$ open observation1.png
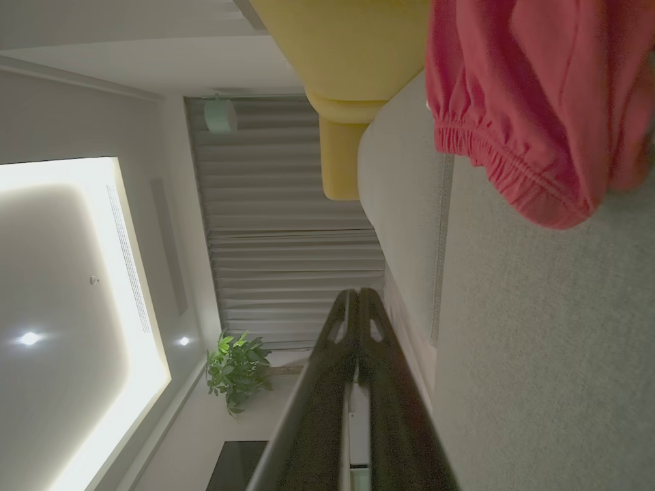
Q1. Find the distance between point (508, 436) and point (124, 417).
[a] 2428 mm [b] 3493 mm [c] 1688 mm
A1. b

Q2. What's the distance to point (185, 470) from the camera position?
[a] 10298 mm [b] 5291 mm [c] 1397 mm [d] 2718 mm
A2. d

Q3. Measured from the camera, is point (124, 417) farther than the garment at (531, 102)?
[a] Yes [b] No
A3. a

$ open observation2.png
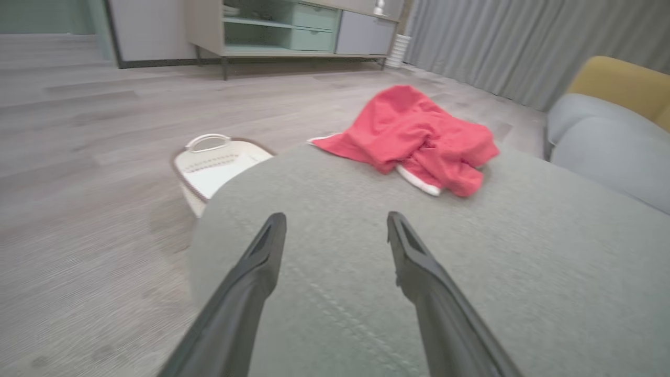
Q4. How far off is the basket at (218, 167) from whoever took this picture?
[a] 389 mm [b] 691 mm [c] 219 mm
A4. b

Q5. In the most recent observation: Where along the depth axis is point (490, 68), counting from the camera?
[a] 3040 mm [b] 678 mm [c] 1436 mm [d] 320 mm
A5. a

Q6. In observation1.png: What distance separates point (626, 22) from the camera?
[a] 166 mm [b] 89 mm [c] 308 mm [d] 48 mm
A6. b

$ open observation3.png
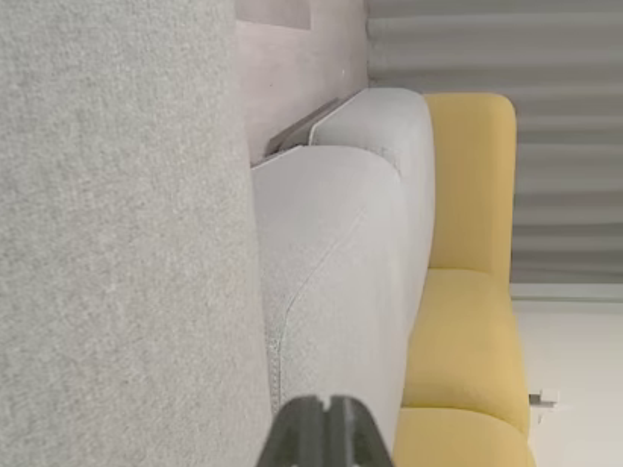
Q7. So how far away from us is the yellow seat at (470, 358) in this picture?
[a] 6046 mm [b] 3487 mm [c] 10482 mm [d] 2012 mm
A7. d

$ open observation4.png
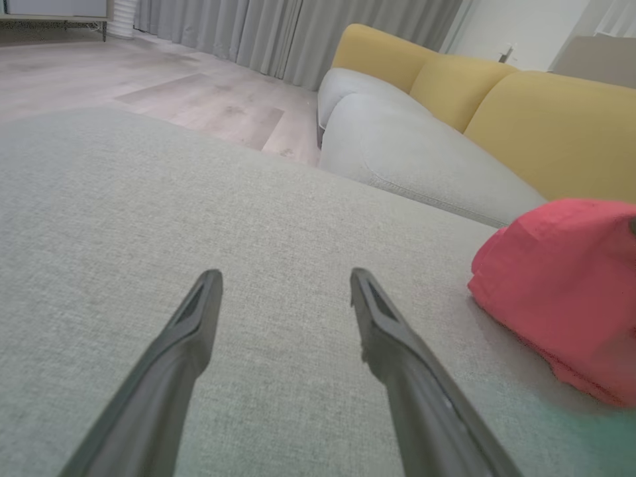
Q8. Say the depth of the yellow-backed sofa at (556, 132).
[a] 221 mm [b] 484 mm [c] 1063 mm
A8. c

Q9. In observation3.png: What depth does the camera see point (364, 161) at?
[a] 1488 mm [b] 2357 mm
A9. a

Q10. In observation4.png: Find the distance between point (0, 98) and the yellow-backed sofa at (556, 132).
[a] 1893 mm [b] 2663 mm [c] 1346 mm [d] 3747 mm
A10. a

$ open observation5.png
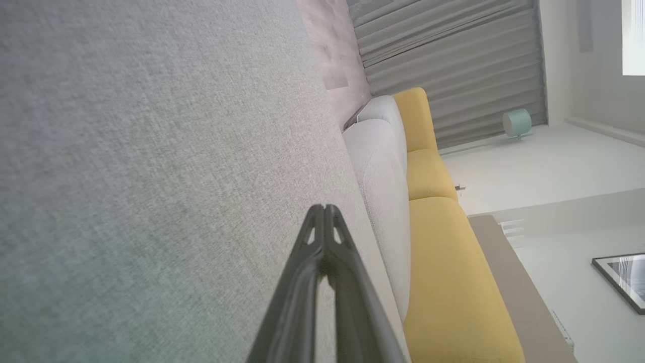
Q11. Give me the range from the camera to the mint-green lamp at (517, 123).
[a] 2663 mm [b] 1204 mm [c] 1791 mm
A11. a

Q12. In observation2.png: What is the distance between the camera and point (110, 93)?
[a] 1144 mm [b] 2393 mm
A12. a

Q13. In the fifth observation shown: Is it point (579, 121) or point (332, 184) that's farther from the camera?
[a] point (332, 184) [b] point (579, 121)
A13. b

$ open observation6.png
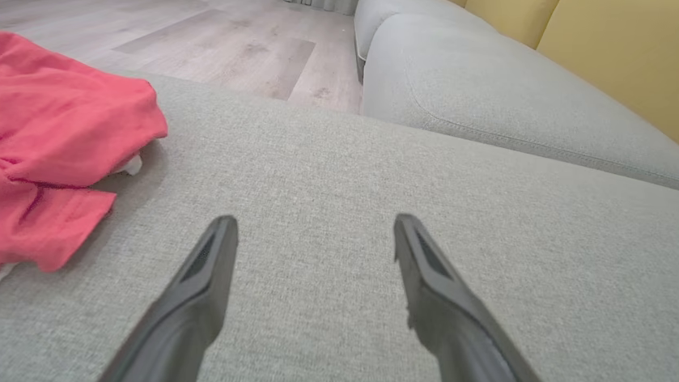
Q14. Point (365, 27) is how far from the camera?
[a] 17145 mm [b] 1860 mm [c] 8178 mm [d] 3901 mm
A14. b

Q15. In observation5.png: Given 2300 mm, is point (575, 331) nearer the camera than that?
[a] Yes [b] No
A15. a

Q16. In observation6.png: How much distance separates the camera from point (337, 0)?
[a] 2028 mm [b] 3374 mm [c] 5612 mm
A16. b

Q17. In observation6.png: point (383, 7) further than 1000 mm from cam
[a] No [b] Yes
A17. b

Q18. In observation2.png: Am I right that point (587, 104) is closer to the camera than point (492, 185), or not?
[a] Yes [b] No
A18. b

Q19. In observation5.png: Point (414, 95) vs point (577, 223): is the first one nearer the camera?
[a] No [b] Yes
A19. a

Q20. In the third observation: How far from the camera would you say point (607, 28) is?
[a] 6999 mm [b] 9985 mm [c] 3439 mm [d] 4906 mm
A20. c

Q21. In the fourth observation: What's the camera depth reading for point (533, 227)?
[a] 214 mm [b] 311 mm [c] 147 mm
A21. a

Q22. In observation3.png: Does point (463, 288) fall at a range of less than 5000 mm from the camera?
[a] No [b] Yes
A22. b

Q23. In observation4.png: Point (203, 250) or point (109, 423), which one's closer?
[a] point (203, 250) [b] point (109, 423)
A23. b

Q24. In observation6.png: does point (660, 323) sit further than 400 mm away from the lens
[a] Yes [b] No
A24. b

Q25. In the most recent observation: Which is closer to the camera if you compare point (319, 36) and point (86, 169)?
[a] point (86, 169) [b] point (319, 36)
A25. a

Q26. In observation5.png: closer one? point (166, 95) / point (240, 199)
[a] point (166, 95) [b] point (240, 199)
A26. a

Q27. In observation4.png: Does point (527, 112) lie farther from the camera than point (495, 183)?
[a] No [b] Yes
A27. b

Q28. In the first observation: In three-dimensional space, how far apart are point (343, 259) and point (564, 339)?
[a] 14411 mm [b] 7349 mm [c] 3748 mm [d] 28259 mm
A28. c

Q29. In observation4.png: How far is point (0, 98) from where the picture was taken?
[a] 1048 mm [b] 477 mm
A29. a

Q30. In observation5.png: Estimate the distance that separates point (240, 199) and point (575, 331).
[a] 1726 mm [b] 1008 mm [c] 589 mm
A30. a

